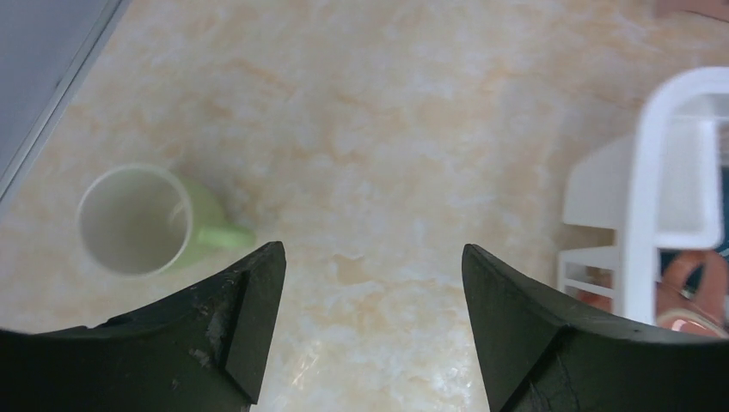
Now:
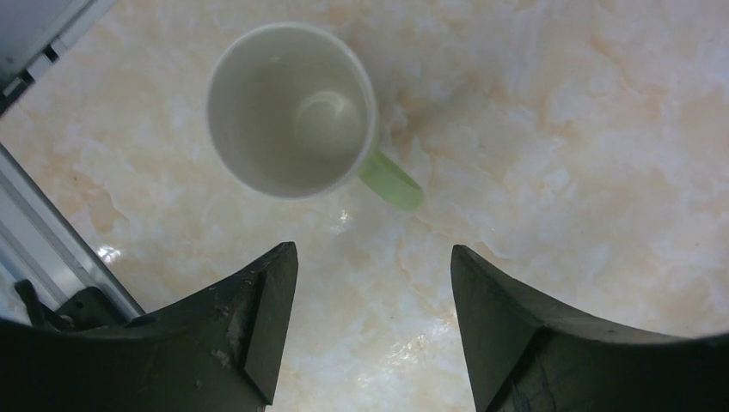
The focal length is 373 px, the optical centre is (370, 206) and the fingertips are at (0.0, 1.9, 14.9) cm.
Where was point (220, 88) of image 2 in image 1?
[89, 217]
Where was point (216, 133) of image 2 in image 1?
[90, 249]
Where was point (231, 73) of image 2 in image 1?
[95, 207]
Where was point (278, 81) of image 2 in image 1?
[136, 208]
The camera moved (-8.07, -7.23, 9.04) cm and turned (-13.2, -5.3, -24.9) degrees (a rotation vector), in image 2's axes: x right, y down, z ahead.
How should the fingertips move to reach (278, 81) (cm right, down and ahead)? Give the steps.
Match in image 1: (136, 208)
Lens distortion: small
Without the rotation = (136, 208) rotated by (13.2, 5.3, 24.9) degrees = (209, 32)
Disparity in x = 209 − 278 = -69 px
Pixels from centre = 209 − 370 = -161 px
Depth = (focal length × move right − pixels from centre × move ahead) ÷ disparity = (373 × (-8.07) − (-161) × 9.04) ÷ (-69) = (-3010.11 − (-1455.44)) ÷ (-69) = -1554.67 ÷ (-69) = 22.5 cm
Right of the camera = (x − centre x) × depth ÷ focal length = (278 − 370) × 22.5 ÷ 373 = -5.5 cm
Down from the camera = (y − centre y) × depth ÷ focal length = (81 − 206) × 22.5 ÷ 373 = -7.5 cm
From the fingertips = (right, down, depth) − fingertips = (-5.5, -7.5, 22.5) − (0.0, 1.9, 14.9) = (-5.5, -9.4, 7.6) cm
Is that point where the fingertips would close? no
